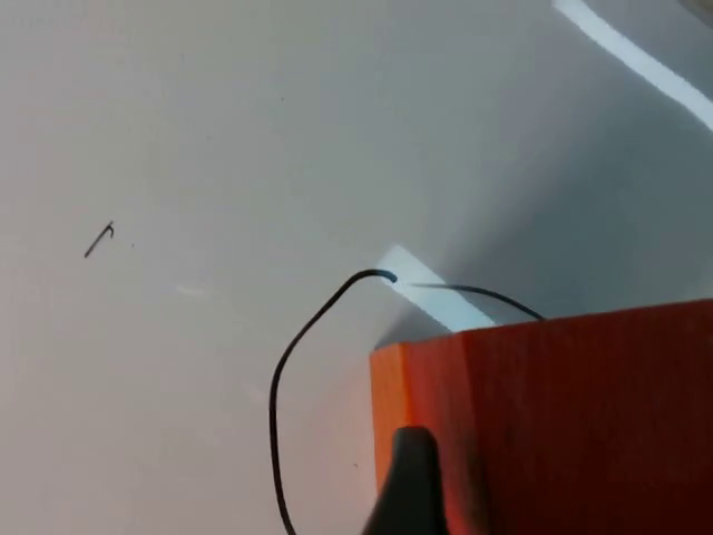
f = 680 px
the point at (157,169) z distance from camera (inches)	8
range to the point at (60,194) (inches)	8
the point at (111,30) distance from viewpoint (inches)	9
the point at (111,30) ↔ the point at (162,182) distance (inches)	2
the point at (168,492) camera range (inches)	8
